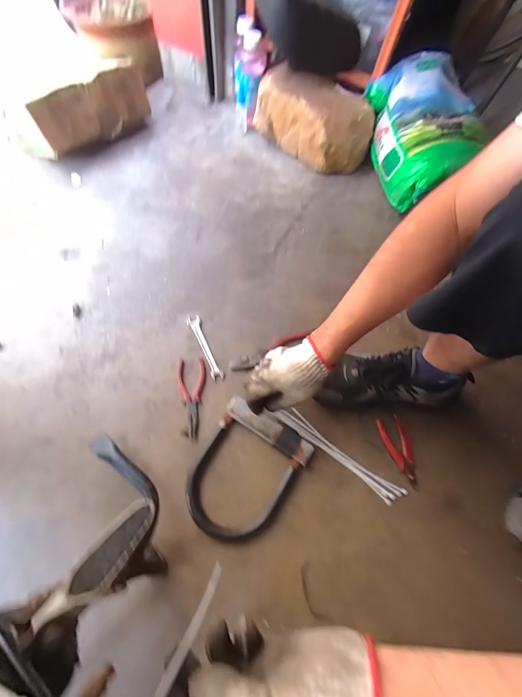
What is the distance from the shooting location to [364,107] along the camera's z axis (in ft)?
2.59

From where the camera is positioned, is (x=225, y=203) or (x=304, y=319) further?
(x=225, y=203)

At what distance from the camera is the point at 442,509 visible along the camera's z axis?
50.6 centimetres

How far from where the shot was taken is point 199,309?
62.6 centimetres

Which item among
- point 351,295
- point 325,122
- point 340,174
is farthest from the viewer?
point 340,174

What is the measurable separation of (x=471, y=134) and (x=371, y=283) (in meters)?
0.64

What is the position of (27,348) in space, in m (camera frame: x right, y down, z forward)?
(-0.455, 0.000, 0.570)

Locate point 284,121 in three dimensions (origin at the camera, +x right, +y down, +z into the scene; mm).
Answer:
(65, -631, 814)

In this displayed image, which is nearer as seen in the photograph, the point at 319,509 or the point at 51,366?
the point at 319,509

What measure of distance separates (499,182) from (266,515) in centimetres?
49.8

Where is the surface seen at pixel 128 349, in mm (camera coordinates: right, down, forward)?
(-263, 2, 582)

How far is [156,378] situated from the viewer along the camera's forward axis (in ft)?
1.83

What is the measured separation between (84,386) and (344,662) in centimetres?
53.4

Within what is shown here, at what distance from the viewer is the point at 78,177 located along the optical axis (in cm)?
78.6

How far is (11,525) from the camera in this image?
1.482 ft

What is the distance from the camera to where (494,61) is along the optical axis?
112.8 centimetres

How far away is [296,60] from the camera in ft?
2.71

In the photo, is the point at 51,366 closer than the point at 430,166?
Yes

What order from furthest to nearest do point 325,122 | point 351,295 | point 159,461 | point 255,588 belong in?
point 325,122, point 159,461, point 255,588, point 351,295

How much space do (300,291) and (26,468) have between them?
1.992 feet

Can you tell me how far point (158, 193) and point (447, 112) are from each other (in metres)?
0.76

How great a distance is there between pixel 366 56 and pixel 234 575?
136.6 centimetres

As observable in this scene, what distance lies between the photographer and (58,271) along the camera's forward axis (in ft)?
2.15
